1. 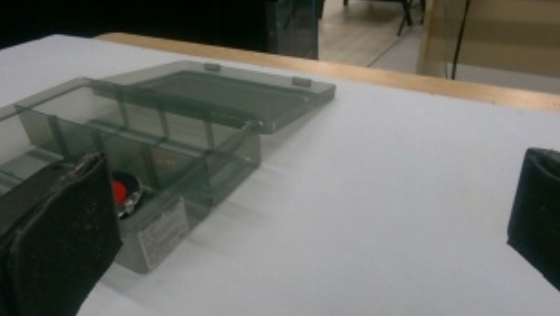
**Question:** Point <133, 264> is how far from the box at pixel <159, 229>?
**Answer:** 24mm

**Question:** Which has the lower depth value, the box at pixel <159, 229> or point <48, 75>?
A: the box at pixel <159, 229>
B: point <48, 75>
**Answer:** A

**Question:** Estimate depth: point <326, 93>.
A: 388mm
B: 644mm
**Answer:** A

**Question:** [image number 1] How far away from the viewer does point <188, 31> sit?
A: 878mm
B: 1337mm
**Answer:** B

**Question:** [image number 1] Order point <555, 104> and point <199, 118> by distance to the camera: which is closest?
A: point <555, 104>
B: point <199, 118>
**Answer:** B

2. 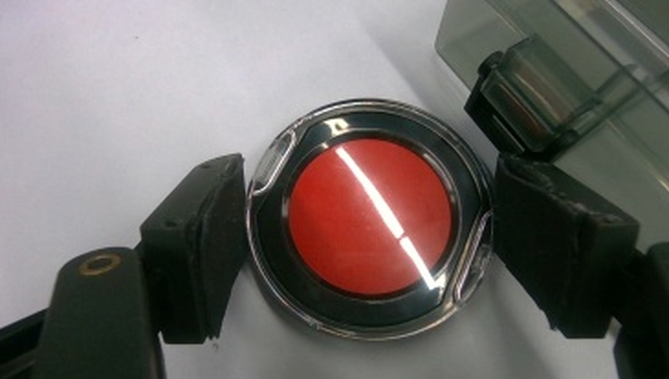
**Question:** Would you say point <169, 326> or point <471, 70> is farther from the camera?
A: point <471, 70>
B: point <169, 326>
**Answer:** A

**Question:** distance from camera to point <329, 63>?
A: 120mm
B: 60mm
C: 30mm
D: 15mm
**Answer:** A

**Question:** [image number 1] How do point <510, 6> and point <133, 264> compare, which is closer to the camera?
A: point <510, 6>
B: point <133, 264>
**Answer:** B

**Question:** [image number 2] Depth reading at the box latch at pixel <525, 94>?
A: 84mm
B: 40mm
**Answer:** A

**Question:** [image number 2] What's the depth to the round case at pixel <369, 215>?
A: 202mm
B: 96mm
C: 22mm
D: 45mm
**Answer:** B

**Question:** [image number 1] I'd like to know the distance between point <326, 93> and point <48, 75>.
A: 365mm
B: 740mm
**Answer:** A

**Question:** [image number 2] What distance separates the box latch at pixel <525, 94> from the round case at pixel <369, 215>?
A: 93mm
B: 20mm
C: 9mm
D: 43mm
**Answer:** D

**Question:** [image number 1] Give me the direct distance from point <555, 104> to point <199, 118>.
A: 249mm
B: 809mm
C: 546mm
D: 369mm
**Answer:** D

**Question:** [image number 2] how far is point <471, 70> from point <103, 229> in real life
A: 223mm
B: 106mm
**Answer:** B

